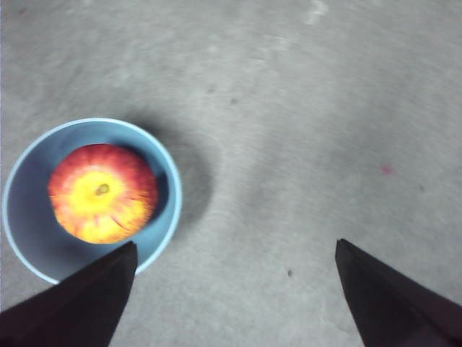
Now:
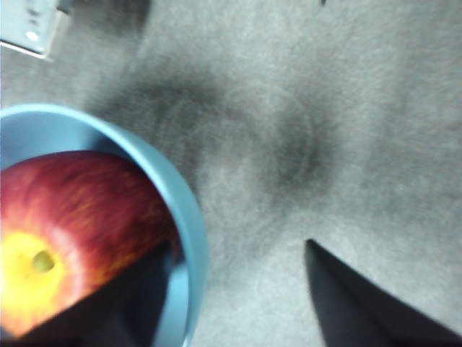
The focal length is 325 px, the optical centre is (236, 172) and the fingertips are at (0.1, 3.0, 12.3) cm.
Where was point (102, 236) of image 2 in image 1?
[138, 177]
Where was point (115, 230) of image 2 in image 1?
[142, 177]
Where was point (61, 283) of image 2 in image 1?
[117, 196]
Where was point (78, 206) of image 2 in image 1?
[127, 163]
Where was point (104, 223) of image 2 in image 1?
[139, 172]
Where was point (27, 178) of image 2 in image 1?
[103, 148]
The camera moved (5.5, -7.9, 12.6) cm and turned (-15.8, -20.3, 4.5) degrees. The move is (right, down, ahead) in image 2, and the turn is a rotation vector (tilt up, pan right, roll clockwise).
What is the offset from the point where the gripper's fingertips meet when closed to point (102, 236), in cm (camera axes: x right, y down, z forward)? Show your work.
In image 1: (138, 177)
Lens distortion: small
With the camera's turn undone = (138, 177) rotated by (15.8, 20.3, -4.5) degrees = (253, 89)
Shift in x = 253 − 102 = 151 px
Pixels from centre = 253 − 236 = 17 px
Depth = (focal length × move right − pixels from centre × move ahead) ÷ shift = (325 × 5.5 − 17 × 12.6) ÷ 151 = (1787.5 − 214.2) ÷ 151 = 1573.3 ÷ 151 = 10.4 cm
Right of the camera = (x − centre x) × depth ÷ focal length = (102 − 236) × 10.4 ÷ 325 = -4.3 cm
Down from the camera = (y − centre y) × depth ÷ focal length = (236 − 172) × 10.4 ÷ 325 = 2.0 cm
Offset = (right, down, depth) − fingertips = (-4.3, 2.0, 10.4) − (0.1, 3.0, 12.3) = (-4.4, -1.0, -1.9) cm
Between the fingers? maybe
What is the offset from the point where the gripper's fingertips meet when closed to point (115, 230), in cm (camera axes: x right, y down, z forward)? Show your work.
In image 1: (142, 177)
Lens distortion: small
With the camera's turn undone = (142, 177) rotated by (15.8, 20.3, -4.5) degrees = (256, 89)
Shift in x = 256 − 115 = 141 px
Pixels from centre = 256 − 236 = 20 px
Depth = (focal length × move right − pixels from centre × move ahead) ÷ shift = (325 × 5.5 − 20 × 12.6) ÷ 141 = (1787.5 − 252) ÷ 141 = 1535.5 ÷ 141 = 10.9 cm
Right of the camera = (x − centre x) × depth ÷ focal length = (115 − 236) × 10.9 ÷ 325 = -4.1 cm
Down from the camera = (y − centre y) × depth ÷ focal length = (230 − 172) × 10.9 ÷ 325 = 1.9 cm
Offset = (right, down, depth) − fingertips = (-4.1, 1.9, 10.9) − (0.1, 3.0, 12.3) = (-4.2, -1.1, -1.4) cm
Between the fingers? maybe
